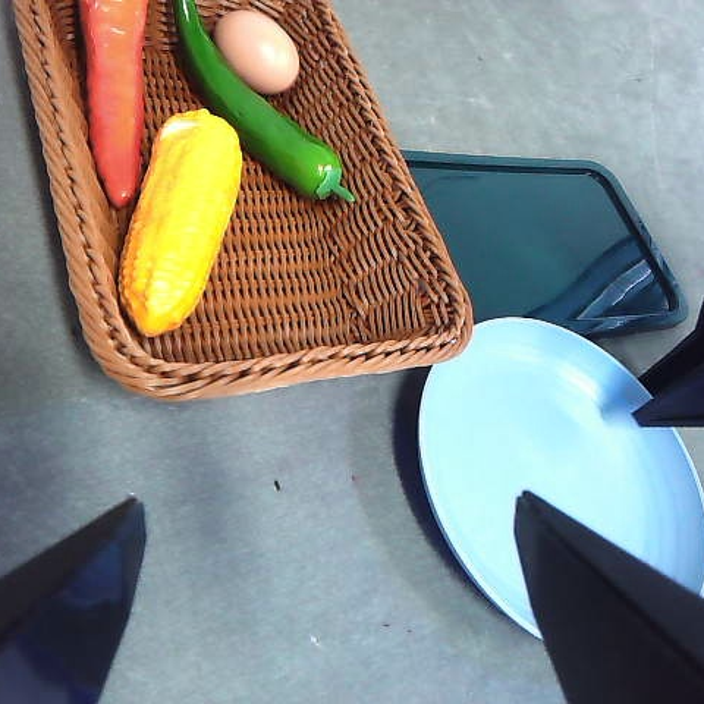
The TCP must translate sideways to align with the brown wicker basket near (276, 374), by 25mm to the left.
The TCP must translate sideways to align with the yellow corn, by 72mm to the left.
The TCP must translate sideways to align with the green pepper, by 43mm to the left.
The TCP must translate sideways to align with the carrot, by 115mm to the left.
The TCP must translate sideways to align with the flat black tray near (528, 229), by 151mm to the right.
The TCP must translate sideways to align with the pinkish egg, by 49mm to the left.
In the gripper's forward direction, the gap from the tips to the brown wicker basket measures 165mm.
To line up on the green pepper, the camera view shows the gripper should go up.
